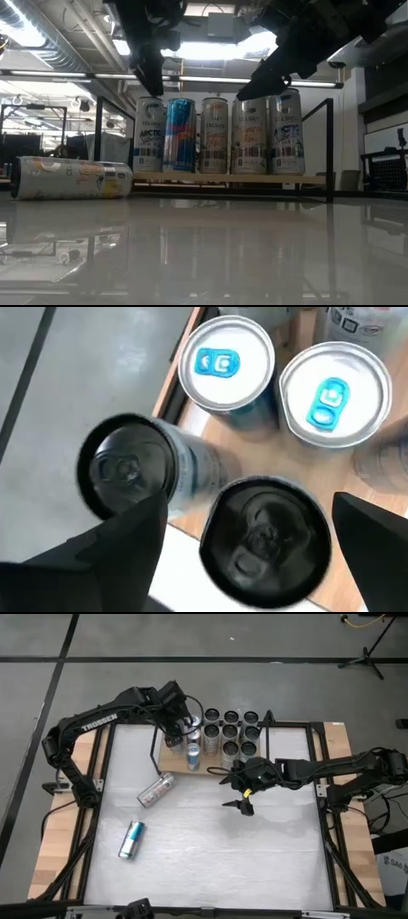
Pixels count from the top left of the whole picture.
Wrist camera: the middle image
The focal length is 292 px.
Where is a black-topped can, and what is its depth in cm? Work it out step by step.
Position in the image: (264, 536)
Opposite edges: (210, 515), (325, 572)
Size in the image = sqrt((325 - 210)**2 + (572 - 515)**2) = 128 px
Actual size ~ 5.1 cm
Distance = focal length * actual size / size in the image = 292 * 5.1 / 128 = 11.6 cm
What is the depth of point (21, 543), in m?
1.35
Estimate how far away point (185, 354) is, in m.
0.16
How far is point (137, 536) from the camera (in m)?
0.08
